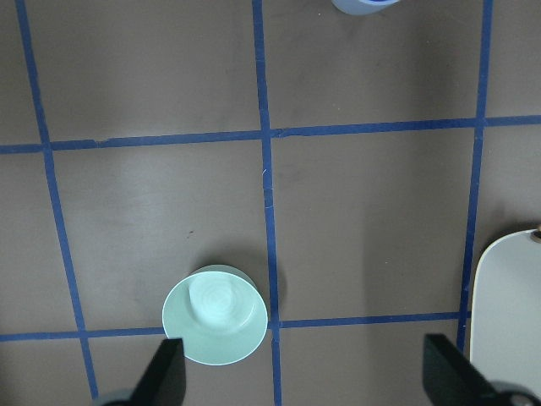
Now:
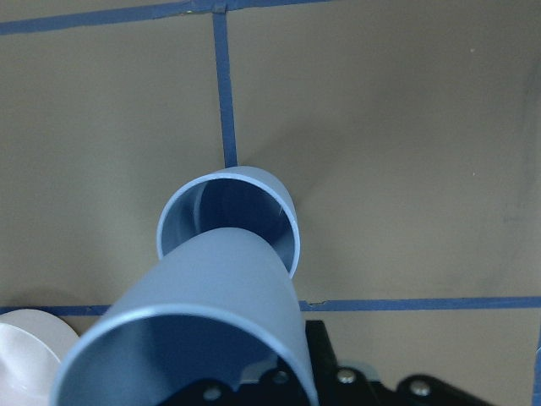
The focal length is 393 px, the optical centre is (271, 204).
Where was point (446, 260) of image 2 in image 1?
[189, 103]
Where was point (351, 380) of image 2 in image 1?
on the gripper
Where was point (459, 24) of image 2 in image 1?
out of view
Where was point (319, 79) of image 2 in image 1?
out of view
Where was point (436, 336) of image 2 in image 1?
[190, 164]
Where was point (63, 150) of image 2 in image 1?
out of view
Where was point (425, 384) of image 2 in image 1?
on the gripper
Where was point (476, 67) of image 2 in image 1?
out of view
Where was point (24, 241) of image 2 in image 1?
out of view
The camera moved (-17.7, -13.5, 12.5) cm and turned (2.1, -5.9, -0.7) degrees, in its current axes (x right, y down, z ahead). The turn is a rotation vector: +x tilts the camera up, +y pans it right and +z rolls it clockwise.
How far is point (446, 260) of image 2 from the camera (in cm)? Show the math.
Same point in image 1: (189, 103)
Lens distortion: small
Without the rotation = (189, 103) rotated by (-2.1, 5.9, 0.7) degrees = (232, 119)
Disparity in x = 232 - 446 = -214 px
Pixels from centre = 232 - 271 = -39 px
Depth = (focal length * move right - pixels from centre * move ahead) / disparity = (393 * (-17.7) - (-39) * 12.5) / (-214) = (-6956.1 - (-487.5)) / (-214) = -6468.6 / (-214) = 30.2 cm
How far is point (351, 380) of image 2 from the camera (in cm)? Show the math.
Same point in image 1: it moves with the camera, so can't triangulate
Depth by eye: about 11.1 cm
